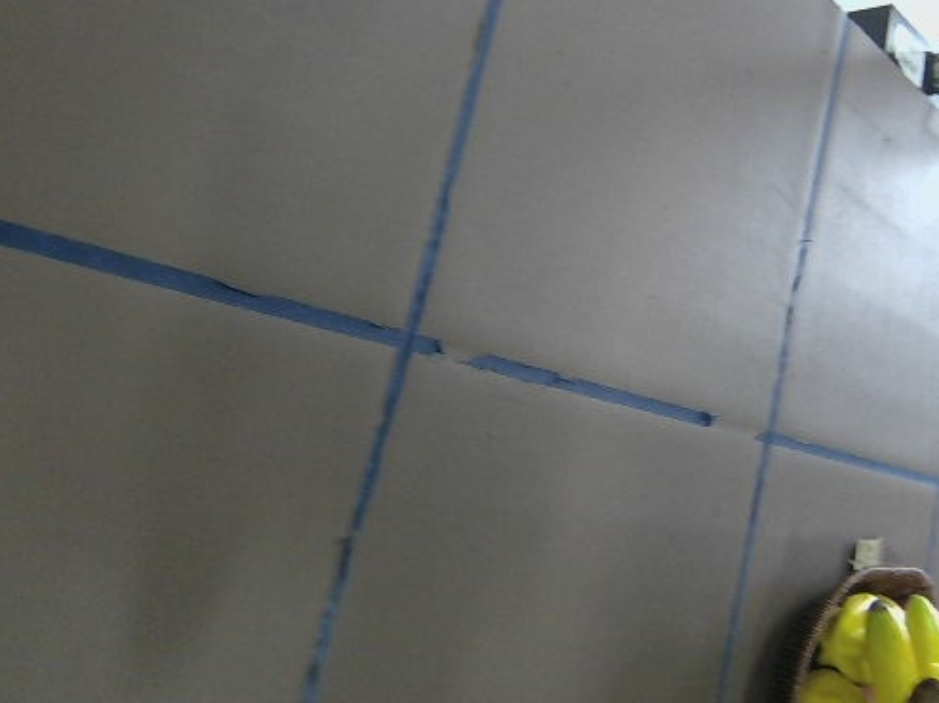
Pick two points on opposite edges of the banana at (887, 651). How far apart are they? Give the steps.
Actual size ≈ 4.0 cm
Edges: (865, 656), (910, 647)
Apparent size = √((910 - 865)² + (656 - 647)²) = 46 px
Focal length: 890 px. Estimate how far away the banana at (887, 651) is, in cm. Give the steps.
Depth = focal length · actual size / apparent size = 890 · 4.0 / 46 = 77.4 cm
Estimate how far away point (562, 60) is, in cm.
57.0
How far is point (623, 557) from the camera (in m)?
0.620
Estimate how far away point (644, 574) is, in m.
0.638
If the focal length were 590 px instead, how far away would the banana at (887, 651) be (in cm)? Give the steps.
Depth = focal length · actual size / apparent size = 590 · 4.0 / 46 = 51.3 cm
